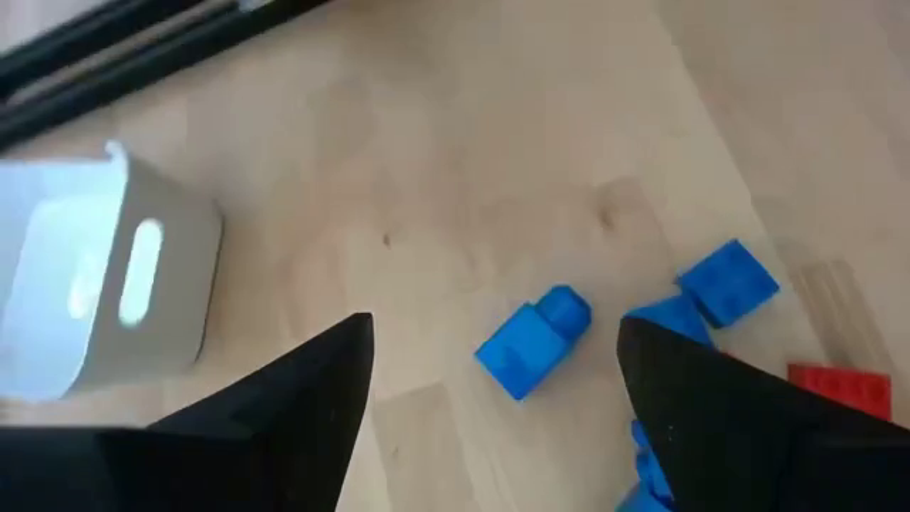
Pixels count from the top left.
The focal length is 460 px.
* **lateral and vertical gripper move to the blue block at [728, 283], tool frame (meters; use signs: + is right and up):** (+0.121, -0.031)
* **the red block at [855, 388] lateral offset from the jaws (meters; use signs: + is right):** +0.168
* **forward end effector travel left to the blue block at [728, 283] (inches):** 4.3
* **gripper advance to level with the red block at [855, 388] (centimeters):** 7.7
